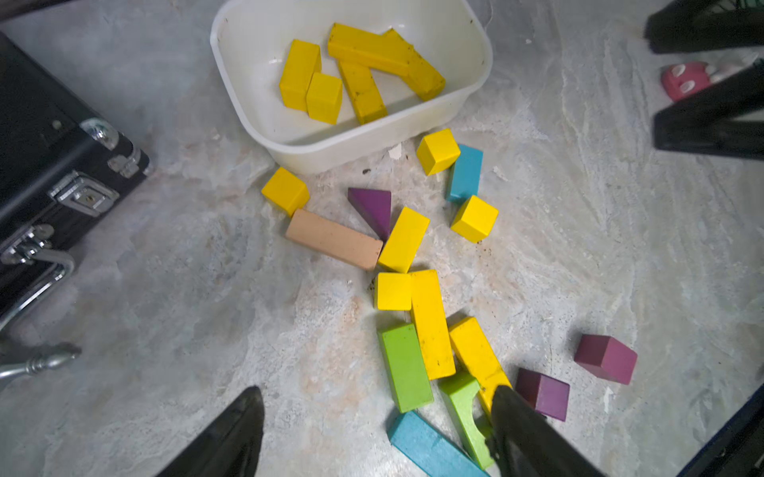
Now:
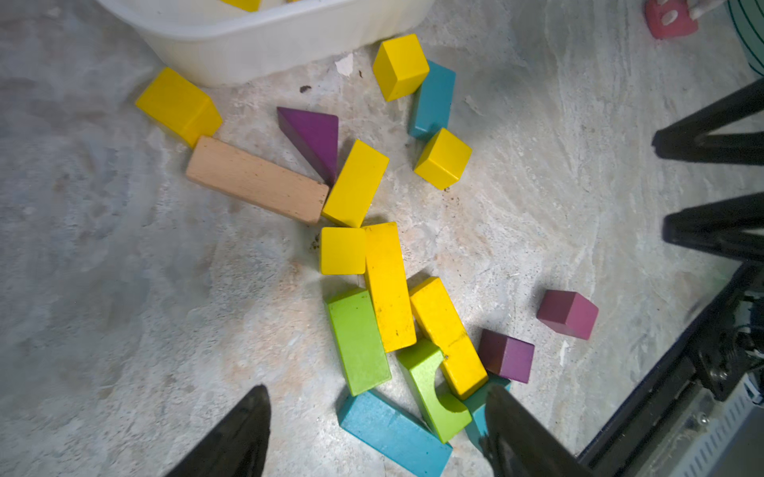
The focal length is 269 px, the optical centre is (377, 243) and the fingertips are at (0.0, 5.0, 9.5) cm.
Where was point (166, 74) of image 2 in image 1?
[280, 172]
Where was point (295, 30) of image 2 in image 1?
[363, 138]
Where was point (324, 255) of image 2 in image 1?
[379, 294]
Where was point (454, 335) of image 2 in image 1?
[490, 370]
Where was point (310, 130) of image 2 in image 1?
[371, 202]
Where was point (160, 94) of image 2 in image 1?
[276, 184]
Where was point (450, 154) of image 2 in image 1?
[479, 214]
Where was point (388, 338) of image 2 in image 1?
[431, 366]
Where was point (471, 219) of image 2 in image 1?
[502, 267]
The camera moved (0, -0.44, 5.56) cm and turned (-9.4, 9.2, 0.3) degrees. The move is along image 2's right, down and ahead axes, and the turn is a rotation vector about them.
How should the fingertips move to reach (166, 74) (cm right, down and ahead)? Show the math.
Match in image 1: (280, 172)
Lens distortion: small
Corrected for the turn = (280, 172) rotated by (9.4, -9.2, -0.3) degrees = (219, 115)
Shift in x = 219 - 166 = 53 px
Pixels from centre = 219 - 377 = -158 px
Depth = (focal length × move right - pixels from centre × move ahead) / shift = (269 × 0 - (-158) × 5.56) / 53 = (0 - (-878.48)) / 53 = 878.48 / 53 = 16.6 cm
Right of the camera ≈ -13.1 cm
Down from the camera ≈ -9.8 cm
From the fingertips = (right, down, depth) - fingertips = (-13.1, -9.8, 16.6) - (0.0, 5.0, 9.5) = (-13.1, -14.8, 7.1) cm
Between the fingers? no
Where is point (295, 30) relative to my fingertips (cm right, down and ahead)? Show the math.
Match in image 1: (363, 138)
Lens distortion: small
Corrected for the turn = (363, 138) rotated by (9.4, -9.2, -0.3) degrees = (315, 80)
Shift in y = 80 - 30 = 50 px
Pixels from centre = 80 - 243 = -163 px
Depth = (focal length × move down - pixels from centre × move ahead) / shift = (269 × (-0.44) - (-163) × 5.56) / 50 = (-118.36 - (-906.28)) / 50 = 787.92 / 50 = 15.8 cm
Right of the camera ≈ -4.8 cm
Down from the camera ≈ -11.8 cm
From the fingertips = (right, down, depth) - fingertips = (-4.8, -11.8, 15.8) - (0.0, 5.0, 9.5) = (-4.8, -16.8, 6.3) cm
Between the fingers? no
